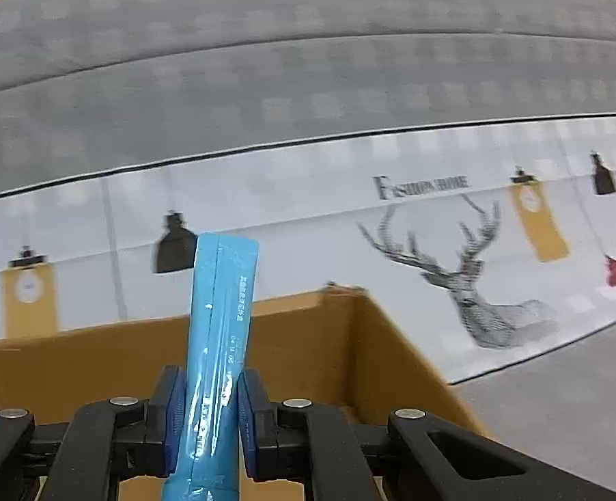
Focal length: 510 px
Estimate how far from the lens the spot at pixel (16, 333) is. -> The camera is 46.6 cm from the spot at pixel (16, 333).
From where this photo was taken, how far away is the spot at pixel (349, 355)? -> Depth: 38.4 cm.
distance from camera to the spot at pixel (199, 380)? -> That's 14.5 cm.
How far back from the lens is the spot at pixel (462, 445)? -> It's roughly 8.4 cm from the lens.
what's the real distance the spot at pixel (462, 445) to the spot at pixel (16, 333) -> 50.7 cm or so.
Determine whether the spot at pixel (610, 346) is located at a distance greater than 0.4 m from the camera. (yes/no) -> Yes.
